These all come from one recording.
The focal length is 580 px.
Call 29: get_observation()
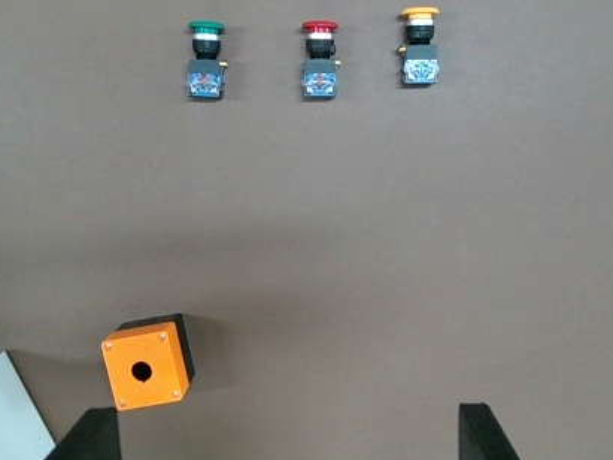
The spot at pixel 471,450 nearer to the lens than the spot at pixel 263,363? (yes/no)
yes
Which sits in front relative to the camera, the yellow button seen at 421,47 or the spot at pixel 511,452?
the spot at pixel 511,452
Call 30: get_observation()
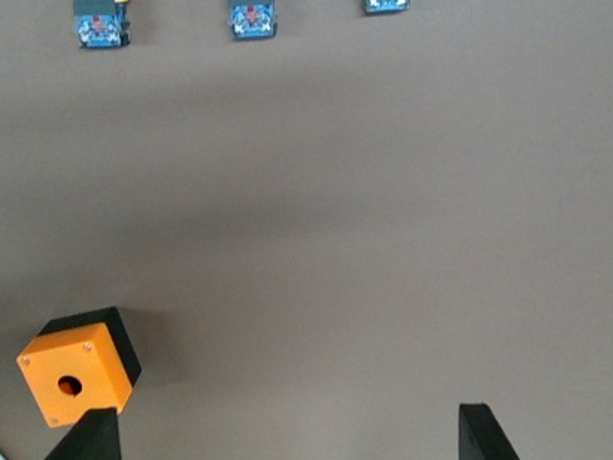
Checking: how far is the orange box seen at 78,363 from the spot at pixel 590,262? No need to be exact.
477 mm
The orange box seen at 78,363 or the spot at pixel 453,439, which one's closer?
the orange box seen at 78,363
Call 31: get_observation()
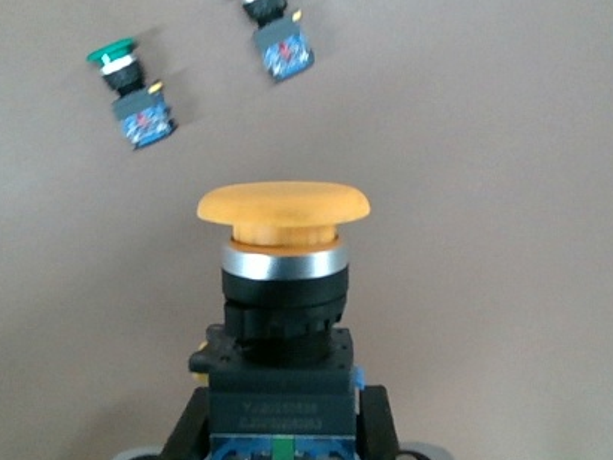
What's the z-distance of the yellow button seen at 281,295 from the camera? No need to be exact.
127 mm
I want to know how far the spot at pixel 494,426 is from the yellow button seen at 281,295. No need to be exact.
503 mm
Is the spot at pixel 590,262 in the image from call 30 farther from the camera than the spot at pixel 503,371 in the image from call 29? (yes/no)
no
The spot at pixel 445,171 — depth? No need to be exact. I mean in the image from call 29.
632 mm
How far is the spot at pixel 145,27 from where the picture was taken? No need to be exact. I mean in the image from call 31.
441 mm
